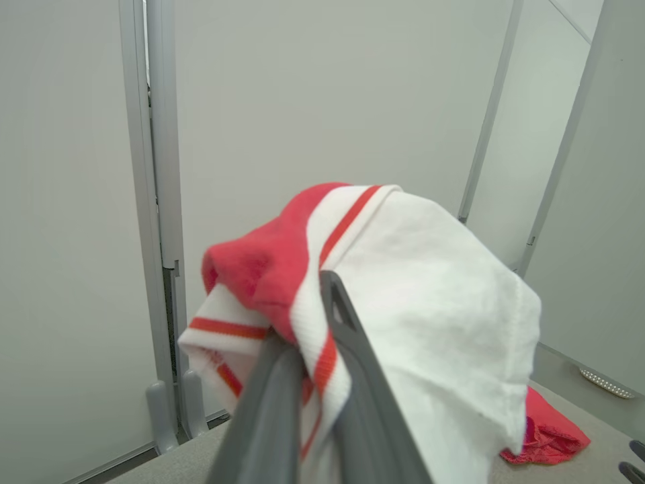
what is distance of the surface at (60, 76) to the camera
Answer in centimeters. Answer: Around 42.0 centimeters.
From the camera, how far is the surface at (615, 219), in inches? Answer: Around 28.3 inches.
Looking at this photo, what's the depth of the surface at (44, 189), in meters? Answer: Around 0.444 meters.
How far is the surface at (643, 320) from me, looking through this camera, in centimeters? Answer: Around 68.8 centimeters.
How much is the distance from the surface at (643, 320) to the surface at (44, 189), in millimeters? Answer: Around 1135 millimeters.
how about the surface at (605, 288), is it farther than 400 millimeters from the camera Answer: Yes.
